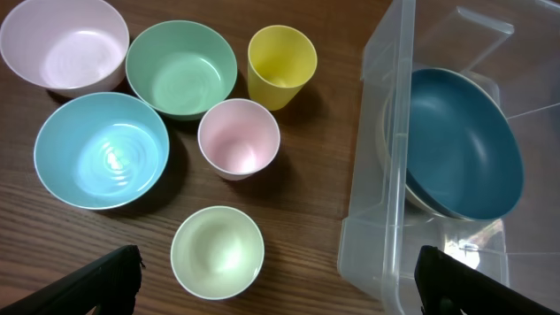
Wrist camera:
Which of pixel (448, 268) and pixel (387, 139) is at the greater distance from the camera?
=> pixel (387, 139)
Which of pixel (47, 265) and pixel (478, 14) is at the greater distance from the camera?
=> pixel (478, 14)
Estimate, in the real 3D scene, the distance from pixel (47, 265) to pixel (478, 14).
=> 57.7 cm
